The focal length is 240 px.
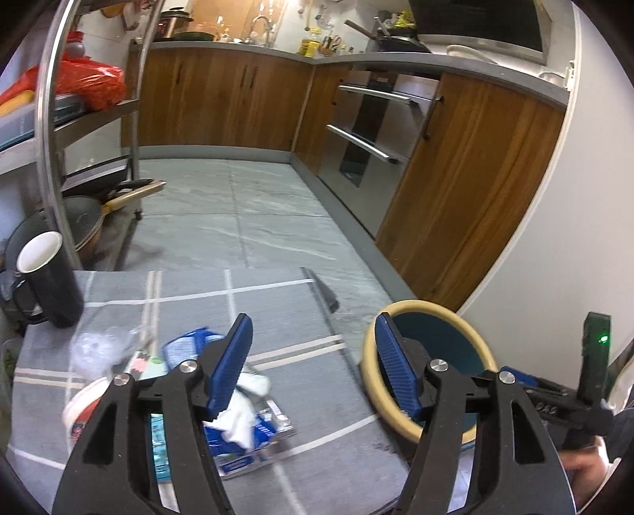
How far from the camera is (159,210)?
0.847 m

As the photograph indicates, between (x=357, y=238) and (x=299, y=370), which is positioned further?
(x=357, y=238)

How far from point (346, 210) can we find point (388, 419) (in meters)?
0.890

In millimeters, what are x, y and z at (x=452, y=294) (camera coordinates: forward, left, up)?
(553, -358, -91)

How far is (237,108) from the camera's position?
1260mm

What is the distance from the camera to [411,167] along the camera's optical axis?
0.662m

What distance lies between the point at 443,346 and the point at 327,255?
22.49 inches

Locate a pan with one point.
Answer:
(83, 222)

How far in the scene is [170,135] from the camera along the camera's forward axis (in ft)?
3.949

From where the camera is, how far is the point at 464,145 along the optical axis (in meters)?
0.481

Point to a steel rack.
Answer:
(44, 130)

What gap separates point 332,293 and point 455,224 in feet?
1.177

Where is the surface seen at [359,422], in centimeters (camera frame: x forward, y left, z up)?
(23.8, -5.4, -19.4)

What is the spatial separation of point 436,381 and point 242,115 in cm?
163.9

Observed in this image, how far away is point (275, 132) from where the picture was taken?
146.5 centimetres

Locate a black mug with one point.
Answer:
(48, 277)

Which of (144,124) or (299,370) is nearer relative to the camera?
(299,370)

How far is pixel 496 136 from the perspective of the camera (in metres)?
0.392

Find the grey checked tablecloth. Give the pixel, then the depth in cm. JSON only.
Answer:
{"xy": [277, 309], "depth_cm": 35.1}

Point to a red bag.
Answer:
(91, 83)

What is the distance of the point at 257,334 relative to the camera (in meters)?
0.309

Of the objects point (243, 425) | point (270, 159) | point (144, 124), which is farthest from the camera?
point (270, 159)

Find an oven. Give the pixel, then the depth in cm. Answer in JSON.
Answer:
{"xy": [377, 126], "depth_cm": 78.8}
